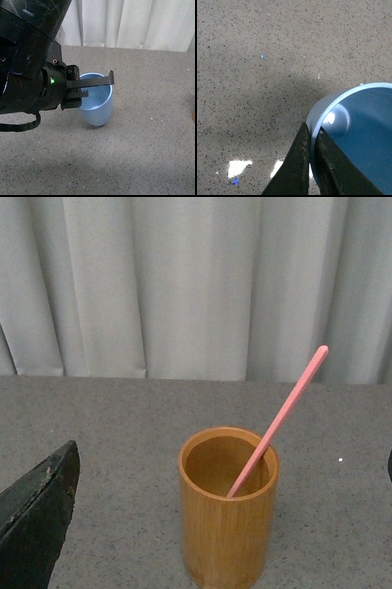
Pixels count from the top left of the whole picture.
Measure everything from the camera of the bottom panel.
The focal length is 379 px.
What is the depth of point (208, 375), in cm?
63.5
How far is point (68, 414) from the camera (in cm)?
55.7
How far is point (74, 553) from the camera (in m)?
0.371
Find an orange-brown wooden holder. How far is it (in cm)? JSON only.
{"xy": [227, 518], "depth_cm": 28.4}
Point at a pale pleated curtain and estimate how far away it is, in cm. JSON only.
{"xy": [178, 246], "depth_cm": 53.9}
